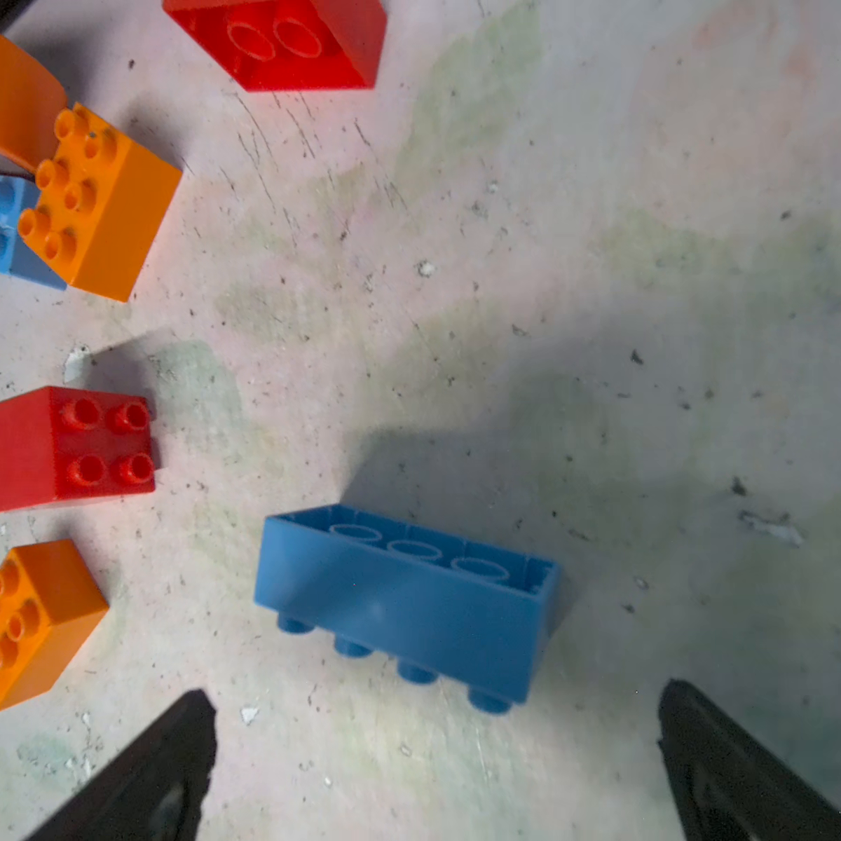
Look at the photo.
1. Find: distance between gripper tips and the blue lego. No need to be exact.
0.02 m
